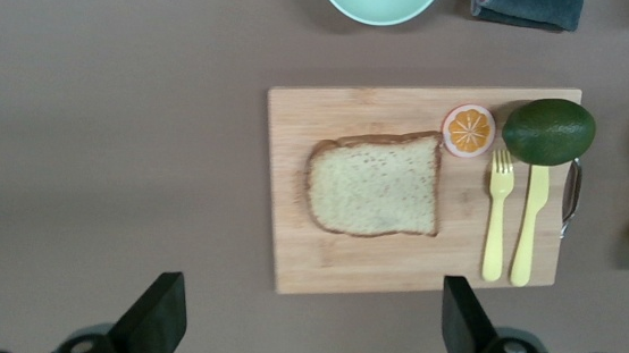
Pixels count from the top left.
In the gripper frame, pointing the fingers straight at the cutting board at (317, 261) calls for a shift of 2 centimetres to the left and 13 centimetres down.
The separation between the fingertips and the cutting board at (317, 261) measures 35 centimetres.
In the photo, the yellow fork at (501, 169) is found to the right of the gripper.
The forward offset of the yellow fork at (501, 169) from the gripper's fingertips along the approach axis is 31 centimetres.
